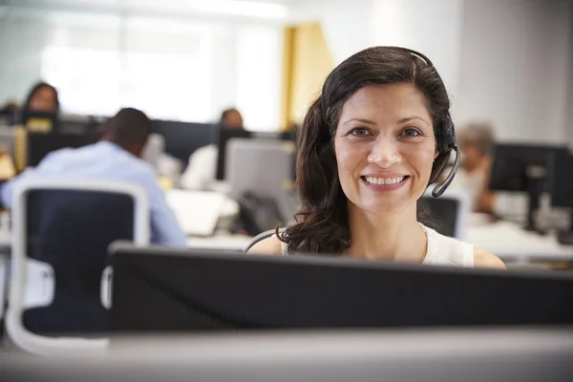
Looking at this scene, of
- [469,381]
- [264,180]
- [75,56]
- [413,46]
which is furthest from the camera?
[75,56]

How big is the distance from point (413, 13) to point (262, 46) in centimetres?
388

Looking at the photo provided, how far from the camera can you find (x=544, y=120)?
710 cm

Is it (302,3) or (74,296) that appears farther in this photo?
(302,3)

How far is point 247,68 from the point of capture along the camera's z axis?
1052 centimetres

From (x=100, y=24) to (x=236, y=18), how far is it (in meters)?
2.00

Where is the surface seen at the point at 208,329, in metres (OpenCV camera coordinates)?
(-0.08, 0.14, 0.67)

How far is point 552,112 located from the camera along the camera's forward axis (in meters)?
7.09

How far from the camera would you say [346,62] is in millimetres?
1284

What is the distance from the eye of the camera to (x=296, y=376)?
1.20 feet

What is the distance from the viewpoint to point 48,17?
372 inches

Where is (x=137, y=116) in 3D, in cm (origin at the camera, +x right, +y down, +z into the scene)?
(-63, -32, 287)

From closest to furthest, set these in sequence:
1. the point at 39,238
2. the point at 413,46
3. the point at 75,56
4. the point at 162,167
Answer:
the point at 39,238, the point at 162,167, the point at 413,46, the point at 75,56

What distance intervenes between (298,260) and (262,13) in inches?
392

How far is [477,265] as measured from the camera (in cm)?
137

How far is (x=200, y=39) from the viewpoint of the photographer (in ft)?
33.4

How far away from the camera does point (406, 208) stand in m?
1.32

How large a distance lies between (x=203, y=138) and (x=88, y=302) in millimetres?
2368

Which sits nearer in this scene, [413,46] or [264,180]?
[264,180]

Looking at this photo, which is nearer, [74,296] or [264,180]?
[74,296]

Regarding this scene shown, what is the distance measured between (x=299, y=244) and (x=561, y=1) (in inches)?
264

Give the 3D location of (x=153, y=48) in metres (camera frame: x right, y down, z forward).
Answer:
(-1.96, -2.10, 9.95)

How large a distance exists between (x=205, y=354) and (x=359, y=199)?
930 mm
